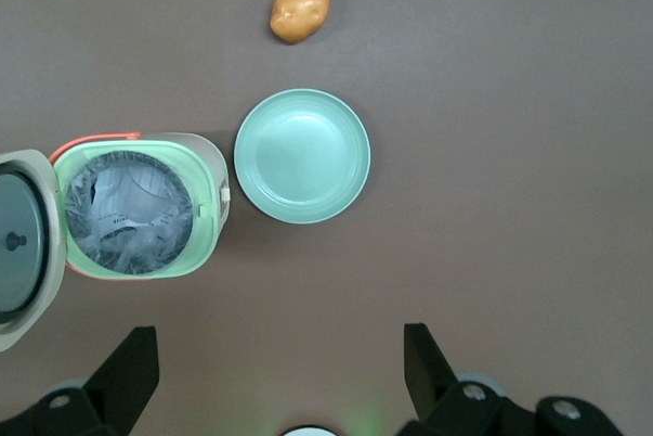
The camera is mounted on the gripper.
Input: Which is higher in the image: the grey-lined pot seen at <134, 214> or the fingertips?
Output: In the image, the grey-lined pot seen at <134, 214> appears higher than the fingertips.
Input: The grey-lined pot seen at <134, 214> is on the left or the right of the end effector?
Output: It's left for the grey-lined pot seen at <134, 214>.
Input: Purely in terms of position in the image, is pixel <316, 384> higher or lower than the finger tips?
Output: In the image, pixel <316, 384> appears lower than the finger tips.
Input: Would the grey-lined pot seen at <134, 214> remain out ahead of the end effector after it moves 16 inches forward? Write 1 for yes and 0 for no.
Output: 0
